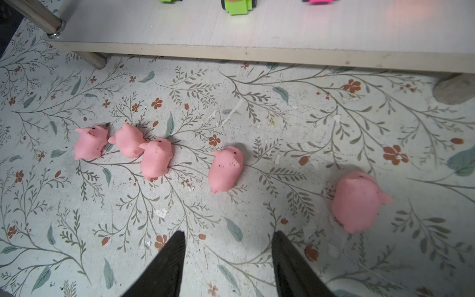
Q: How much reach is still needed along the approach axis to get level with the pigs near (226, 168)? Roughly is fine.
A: 0.08m
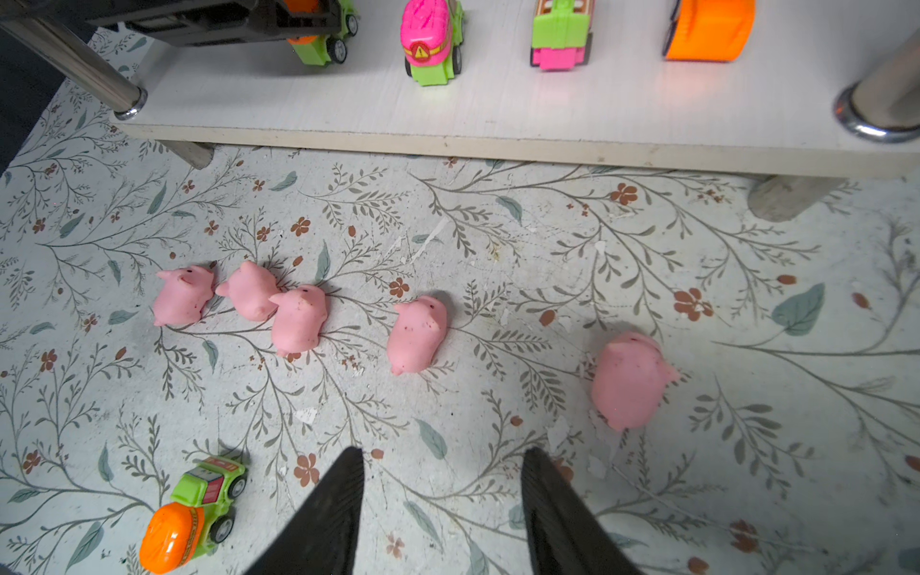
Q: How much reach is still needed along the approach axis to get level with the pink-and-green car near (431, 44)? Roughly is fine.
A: 0.13m
